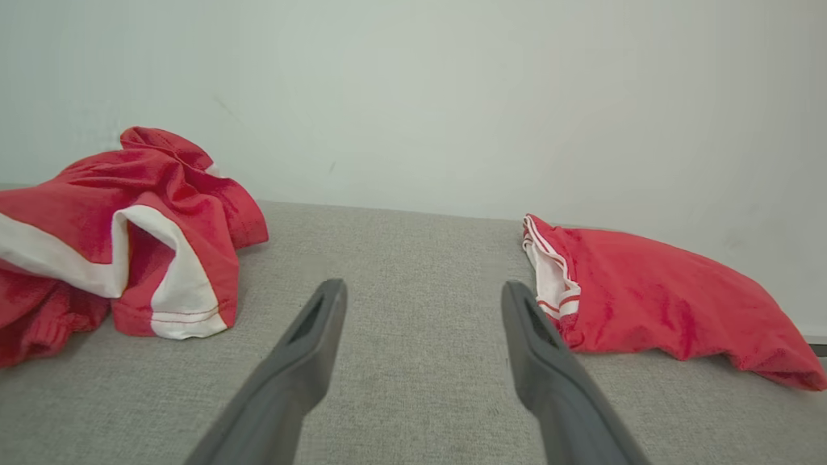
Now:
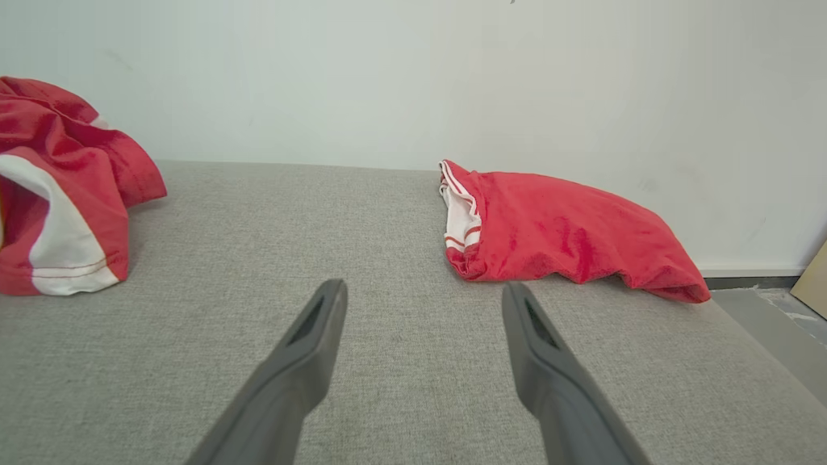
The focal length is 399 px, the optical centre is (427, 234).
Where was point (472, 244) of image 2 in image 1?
[570, 313]
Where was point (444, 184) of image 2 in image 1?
[528, 239]
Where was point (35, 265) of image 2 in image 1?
[155, 309]
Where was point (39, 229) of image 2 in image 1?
[162, 275]
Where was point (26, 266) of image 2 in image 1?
[147, 310]
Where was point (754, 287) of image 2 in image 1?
out of view
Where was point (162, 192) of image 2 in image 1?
[265, 238]
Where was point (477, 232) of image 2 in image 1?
[575, 301]
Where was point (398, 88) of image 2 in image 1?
[475, 136]
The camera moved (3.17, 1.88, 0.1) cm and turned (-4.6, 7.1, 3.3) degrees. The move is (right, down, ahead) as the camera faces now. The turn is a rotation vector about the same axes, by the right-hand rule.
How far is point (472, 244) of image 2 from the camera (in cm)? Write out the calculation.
Match in image 1: (570, 313)
Lens distortion: small
Without the rotation = (570, 313) rotated by (4.6, -7.1, -3.3) degrees = (518, 271)
Parallax in x = 518 - 472 = 46 px
Pixels from centre = 518 - 427 = 91 px
Depth = (focal length * move right - pixels from centre * move ahead) / parallax = (399 * 3.17 - 91 * 0.1) / 46 = (1264.83 - 9.1) / 46 = 1255.73 / 46 = 27.3 cm
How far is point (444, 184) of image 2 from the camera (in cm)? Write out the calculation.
Match in image 1: (528, 239)
Lens distortion: small
Without the rotation = (528, 239) rotated by (4.6, -7.1, -3.3) degrees = (476, 203)
Parallax in x = 476 - 444 = 32 px
Pixels from centre = 476 - 427 = 49 px
Depth = (focal length * move right - pixels from centre * move ahead) / parallax = (399 * 3.17 - 49 * 0.1) / 32 = (1264.83 - 4.9) / 32 = 1259.93 / 32 = 39.4 cm
